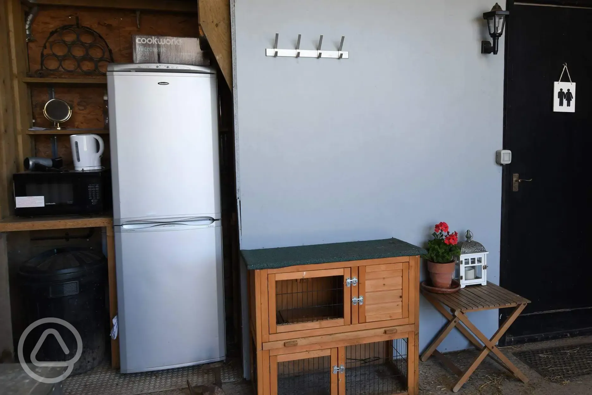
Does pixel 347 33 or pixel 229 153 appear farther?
pixel 229 153

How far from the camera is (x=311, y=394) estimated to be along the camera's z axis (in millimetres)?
2416

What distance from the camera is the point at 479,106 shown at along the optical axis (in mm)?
2785

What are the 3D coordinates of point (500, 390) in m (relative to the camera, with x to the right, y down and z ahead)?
(1.16, 1.10, 2.43)

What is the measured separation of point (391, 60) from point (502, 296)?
1.56m

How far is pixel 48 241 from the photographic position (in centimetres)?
309

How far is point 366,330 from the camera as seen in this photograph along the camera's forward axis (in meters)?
2.27

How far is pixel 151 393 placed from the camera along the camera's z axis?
2.47 metres

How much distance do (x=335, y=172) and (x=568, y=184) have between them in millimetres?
1731

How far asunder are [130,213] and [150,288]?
0.46 meters

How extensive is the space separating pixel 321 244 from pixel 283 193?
384 millimetres

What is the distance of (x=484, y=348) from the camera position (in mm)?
2525

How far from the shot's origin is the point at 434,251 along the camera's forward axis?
104 inches

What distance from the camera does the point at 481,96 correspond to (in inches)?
109

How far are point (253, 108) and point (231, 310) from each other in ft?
5.63

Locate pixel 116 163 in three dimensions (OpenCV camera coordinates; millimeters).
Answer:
(-1043, -199, 2486)

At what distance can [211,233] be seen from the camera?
2611 mm

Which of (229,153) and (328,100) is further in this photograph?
(229,153)

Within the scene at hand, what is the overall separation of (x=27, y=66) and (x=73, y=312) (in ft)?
5.83

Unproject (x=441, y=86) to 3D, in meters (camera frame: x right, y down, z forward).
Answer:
(0.92, -0.70, 2.71)

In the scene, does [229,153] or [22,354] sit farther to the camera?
[229,153]
